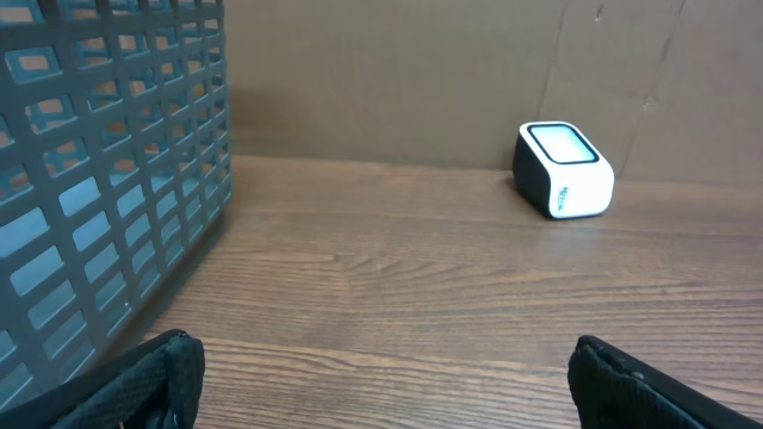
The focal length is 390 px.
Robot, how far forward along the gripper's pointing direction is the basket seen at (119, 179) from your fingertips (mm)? 163
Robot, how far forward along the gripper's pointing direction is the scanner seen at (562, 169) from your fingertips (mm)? 369
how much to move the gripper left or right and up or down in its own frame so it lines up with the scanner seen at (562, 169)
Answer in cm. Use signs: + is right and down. +21.5, +8.2
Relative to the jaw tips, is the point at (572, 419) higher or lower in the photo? lower
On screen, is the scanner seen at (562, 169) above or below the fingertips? above
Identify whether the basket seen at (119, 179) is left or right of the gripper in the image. left
